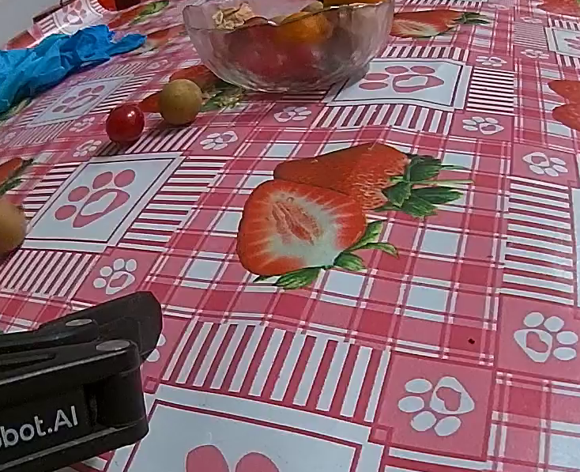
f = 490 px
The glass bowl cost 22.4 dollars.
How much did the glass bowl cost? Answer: The glass bowl cost 22.4 dollars.
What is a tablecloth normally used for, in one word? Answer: Covering
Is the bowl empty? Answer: No, it has items in it.
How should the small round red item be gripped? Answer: Gently, to avoid crushing it.
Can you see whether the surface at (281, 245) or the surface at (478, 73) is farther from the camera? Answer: the surface at (478, 73)
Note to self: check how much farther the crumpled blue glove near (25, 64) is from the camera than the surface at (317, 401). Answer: 27.9 cm
